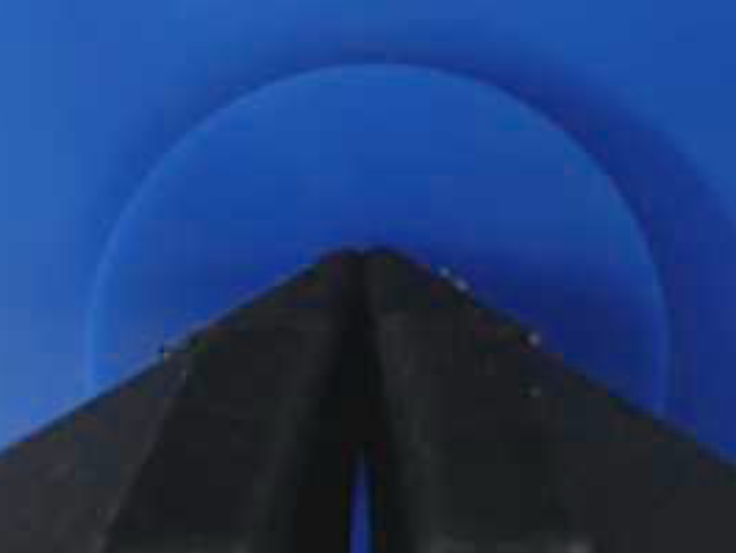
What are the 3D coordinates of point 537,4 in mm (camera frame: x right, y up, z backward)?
(16, 26, -173)

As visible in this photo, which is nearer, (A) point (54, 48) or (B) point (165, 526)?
(B) point (165, 526)

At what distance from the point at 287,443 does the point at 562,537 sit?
0.02 metres

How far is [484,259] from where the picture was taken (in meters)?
0.17

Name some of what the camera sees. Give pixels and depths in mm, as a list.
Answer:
- small gear (415, 179): 171 mm

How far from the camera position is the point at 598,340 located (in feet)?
0.56

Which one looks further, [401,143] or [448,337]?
[401,143]

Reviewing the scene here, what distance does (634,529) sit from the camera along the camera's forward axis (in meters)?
0.09

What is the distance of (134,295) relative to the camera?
17.3 cm

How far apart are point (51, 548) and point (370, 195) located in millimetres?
86

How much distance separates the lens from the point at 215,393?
11.5 centimetres

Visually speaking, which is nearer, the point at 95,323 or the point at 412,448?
the point at 412,448

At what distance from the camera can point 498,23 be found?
0.570 feet

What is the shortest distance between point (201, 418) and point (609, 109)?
0.08 meters

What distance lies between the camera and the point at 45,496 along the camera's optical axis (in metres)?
0.10

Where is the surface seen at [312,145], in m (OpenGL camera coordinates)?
(-0.005, 0.012, -0.172)

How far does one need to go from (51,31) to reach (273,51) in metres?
0.02

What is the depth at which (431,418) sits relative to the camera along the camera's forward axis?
109mm
